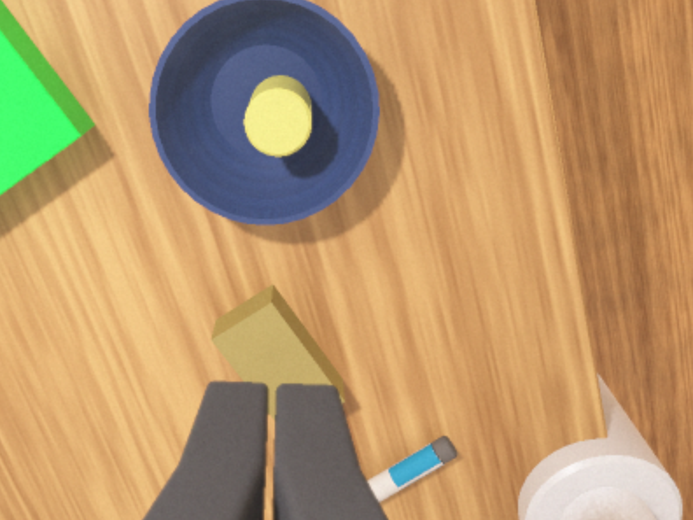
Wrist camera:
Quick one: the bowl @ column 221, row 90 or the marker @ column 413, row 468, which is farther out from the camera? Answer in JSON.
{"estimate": "marker"}
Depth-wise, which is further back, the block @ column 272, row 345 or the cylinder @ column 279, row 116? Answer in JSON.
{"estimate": "block"}
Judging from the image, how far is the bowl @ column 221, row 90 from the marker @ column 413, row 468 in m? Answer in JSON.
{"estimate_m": 0.237}
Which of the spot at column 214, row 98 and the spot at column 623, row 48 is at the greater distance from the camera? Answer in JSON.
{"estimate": "spot at column 623, row 48"}
